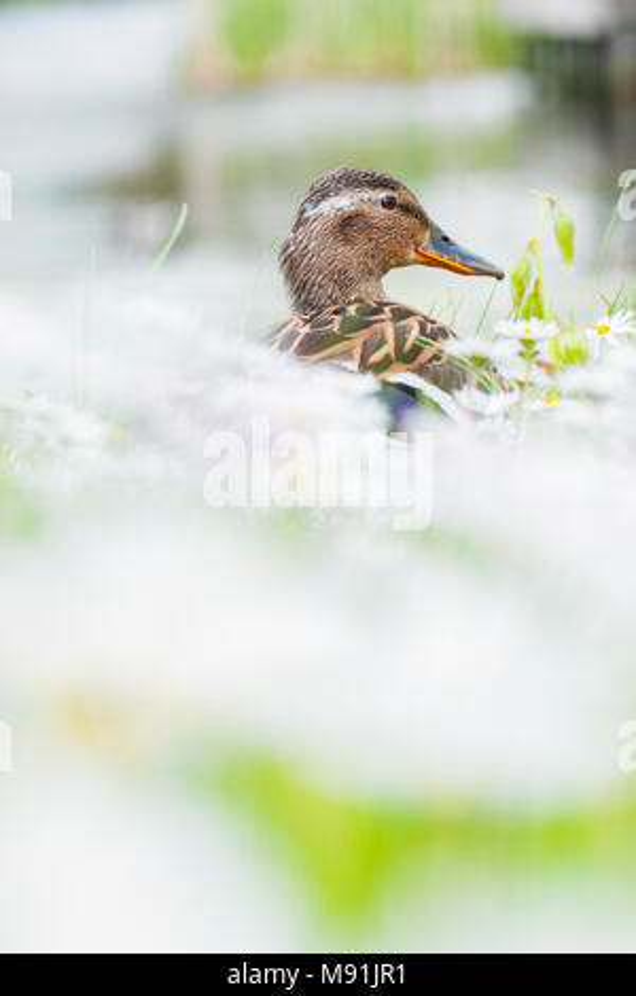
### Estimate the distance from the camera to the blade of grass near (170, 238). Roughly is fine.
128 cm.

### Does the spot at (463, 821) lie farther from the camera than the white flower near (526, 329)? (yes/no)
No.

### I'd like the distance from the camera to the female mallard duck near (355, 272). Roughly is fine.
148 cm.

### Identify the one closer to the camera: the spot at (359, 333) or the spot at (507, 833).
The spot at (507, 833).

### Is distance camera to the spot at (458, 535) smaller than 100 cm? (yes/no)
Yes.

